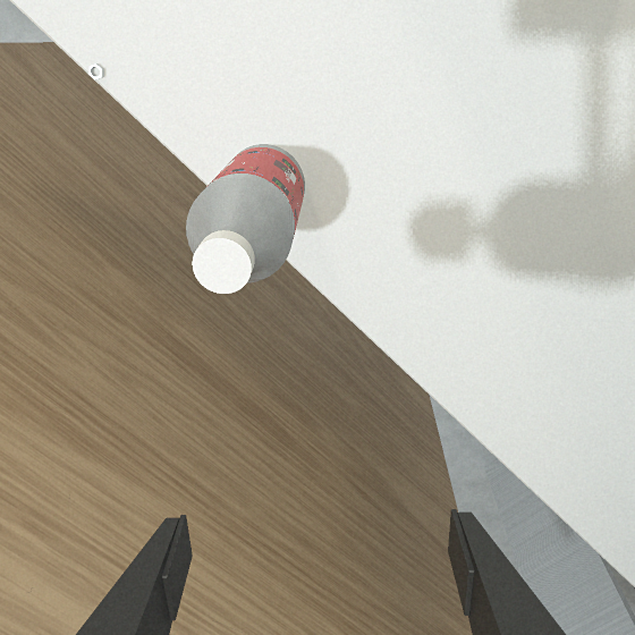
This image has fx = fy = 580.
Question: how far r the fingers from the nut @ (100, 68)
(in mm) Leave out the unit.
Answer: 391

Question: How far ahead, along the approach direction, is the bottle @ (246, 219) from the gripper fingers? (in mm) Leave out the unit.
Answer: 186

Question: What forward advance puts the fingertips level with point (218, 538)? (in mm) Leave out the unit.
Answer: 288

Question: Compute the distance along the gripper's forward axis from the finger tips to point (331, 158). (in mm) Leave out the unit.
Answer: 340

